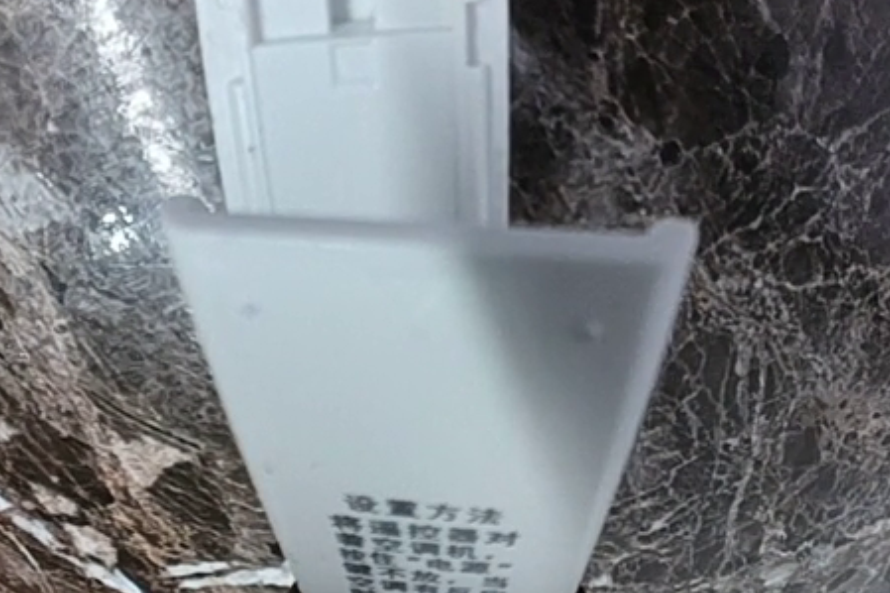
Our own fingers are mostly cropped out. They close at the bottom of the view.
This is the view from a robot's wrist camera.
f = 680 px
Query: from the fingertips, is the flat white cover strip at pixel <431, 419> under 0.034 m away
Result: nope
